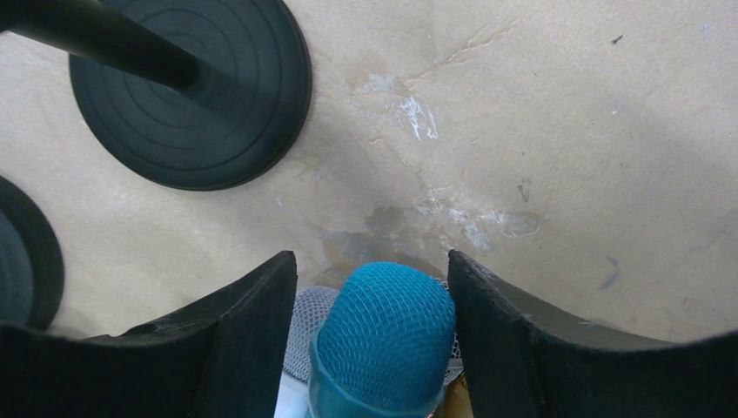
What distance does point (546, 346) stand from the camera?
0.067m

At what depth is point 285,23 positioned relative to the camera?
0.574ft

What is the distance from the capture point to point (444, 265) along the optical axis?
0.670 feet

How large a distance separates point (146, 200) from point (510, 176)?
0.190m

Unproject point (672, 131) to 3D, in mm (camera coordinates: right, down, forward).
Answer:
(156, -43, 197)

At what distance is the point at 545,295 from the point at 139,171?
221 mm

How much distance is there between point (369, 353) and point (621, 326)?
6.78 inches

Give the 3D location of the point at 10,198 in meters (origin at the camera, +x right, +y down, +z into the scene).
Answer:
(-0.183, -0.008, 0.187)

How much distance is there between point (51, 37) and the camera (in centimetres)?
9.7

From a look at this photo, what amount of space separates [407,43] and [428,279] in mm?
120

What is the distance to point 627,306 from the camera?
21.1cm

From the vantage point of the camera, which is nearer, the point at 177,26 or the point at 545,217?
the point at 177,26

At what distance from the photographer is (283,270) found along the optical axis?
0.119 metres

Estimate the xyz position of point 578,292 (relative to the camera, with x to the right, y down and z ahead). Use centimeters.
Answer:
(11.2, 4.3, 20.9)

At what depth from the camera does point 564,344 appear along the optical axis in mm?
62

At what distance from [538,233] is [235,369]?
0.563ft

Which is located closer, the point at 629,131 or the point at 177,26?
the point at 177,26

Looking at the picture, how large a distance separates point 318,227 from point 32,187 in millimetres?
148

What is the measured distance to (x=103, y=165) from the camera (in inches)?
7.54

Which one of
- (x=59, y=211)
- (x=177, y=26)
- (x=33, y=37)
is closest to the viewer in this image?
(x=33, y=37)

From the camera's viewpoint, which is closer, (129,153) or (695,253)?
(129,153)

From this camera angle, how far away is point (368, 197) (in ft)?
0.648

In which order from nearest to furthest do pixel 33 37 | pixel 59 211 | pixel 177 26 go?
pixel 33 37 < pixel 177 26 < pixel 59 211
